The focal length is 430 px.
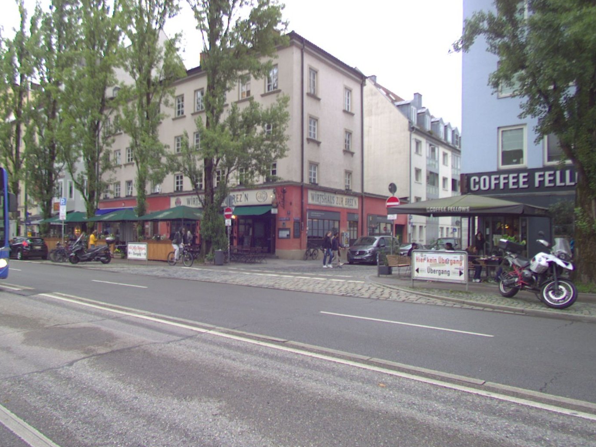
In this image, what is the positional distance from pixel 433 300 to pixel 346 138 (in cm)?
2366

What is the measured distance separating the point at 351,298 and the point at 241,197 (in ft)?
63.8

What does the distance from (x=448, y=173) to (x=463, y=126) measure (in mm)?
32121

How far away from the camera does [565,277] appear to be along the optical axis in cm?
956

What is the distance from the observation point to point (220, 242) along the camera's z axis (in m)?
22.6

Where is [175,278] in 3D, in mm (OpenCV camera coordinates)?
(-4630, 2019, 15986)

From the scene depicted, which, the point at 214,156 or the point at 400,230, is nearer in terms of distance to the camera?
the point at 214,156

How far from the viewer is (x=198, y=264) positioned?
2214cm

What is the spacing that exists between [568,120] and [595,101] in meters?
1.52

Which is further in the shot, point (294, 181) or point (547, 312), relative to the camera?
point (294, 181)

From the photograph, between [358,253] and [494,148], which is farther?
[358,253]

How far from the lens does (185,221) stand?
27.7 metres

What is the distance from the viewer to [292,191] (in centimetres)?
2694

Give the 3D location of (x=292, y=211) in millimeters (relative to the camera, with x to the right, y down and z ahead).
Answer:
(-368, -734, 26871)

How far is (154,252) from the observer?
23.8 meters

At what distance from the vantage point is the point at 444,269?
39.2 ft

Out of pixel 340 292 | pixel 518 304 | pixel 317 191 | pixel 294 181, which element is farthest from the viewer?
pixel 317 191

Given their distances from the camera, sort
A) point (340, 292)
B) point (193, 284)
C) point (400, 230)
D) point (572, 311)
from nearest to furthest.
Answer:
point (572, 311), point (340, 292), point (193, 284), point (400, 230)

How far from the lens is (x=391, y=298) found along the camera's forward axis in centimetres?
1107

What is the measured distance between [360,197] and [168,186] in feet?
50.1

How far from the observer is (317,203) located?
29225 mm

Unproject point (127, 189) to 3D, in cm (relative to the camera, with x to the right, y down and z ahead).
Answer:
(-1544, -302, 3772)

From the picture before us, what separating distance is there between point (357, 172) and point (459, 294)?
23.6 metres
